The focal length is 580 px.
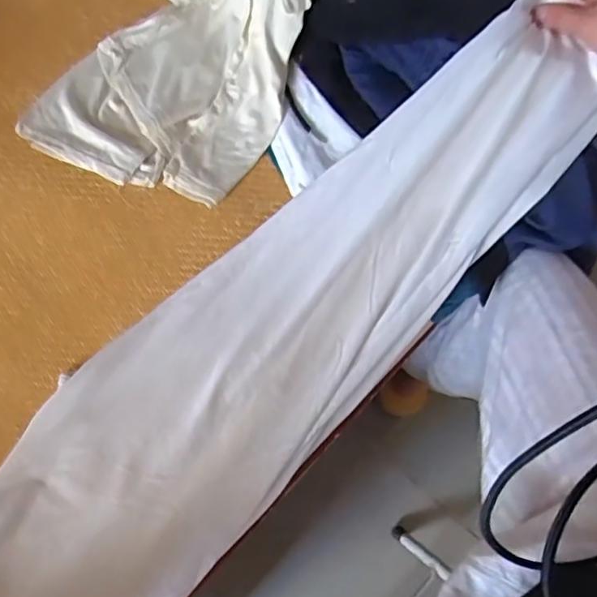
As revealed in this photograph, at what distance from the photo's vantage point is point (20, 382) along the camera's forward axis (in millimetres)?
485

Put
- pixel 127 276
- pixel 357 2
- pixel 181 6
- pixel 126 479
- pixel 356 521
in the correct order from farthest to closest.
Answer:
1. pixel 356 521
2. pixel 181 6
3. pixel 357 2
4. pixel 127 276
5. pixel 126 479

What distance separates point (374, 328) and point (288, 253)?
105 millimetres

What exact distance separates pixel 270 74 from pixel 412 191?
0.186 meters

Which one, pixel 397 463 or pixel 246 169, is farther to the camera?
pixel 397 463

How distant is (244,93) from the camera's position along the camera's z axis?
636mm

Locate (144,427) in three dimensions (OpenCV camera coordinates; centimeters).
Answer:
(-13.2, 11.1, 47.8)

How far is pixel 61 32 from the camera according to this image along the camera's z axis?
2.161 feet

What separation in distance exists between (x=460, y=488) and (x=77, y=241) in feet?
2.388

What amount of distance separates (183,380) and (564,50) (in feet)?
1.437

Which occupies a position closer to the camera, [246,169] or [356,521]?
[246,169]

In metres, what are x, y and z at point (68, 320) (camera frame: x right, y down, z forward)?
(-0.214, 0.021, 0.520)

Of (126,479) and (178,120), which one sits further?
(178,120)

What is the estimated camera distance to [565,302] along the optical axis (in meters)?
0.593

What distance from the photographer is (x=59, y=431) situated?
0.461 metres

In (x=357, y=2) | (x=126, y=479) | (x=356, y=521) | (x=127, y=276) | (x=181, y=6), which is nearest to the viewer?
(x=126, y=479)

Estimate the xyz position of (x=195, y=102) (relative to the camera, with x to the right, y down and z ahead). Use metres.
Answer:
(-0.111, -0.196, 0.629)

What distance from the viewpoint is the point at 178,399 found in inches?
19.37

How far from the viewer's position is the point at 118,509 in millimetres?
448

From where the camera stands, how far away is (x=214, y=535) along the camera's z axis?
0.460 meters

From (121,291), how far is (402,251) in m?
0.260

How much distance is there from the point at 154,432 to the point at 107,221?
0.219 m

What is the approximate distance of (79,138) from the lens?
1.949 feet
